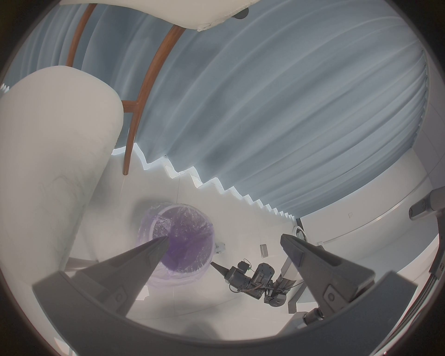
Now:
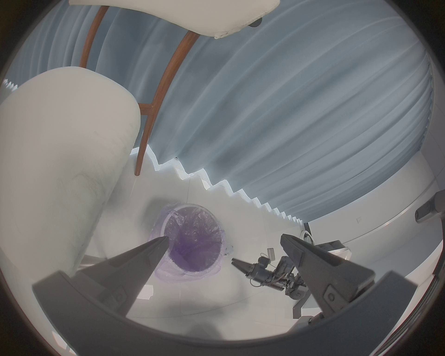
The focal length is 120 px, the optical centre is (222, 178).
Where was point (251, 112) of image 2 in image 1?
[240, 108]
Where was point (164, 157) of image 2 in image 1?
[152, 155]
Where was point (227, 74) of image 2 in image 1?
[215, 69]
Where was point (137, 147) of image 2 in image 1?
[122, 147]
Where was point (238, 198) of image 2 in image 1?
[230, 195]
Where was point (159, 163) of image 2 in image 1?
[148, 161]
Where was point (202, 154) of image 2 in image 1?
[192, 151]
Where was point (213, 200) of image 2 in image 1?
[204, 198]
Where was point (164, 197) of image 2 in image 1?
[153, 196]
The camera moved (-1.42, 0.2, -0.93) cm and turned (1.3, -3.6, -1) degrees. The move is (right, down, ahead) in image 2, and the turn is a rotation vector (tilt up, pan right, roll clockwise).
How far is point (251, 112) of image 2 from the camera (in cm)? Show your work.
In image 1: (240, 108)
Lens distortion: too large to triangulate
Depth: about 46.1 cm
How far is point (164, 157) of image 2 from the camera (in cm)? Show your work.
In image 1: (152, 155)
Lens distortion: too large to triangulate
Depth: about 63.8 cm
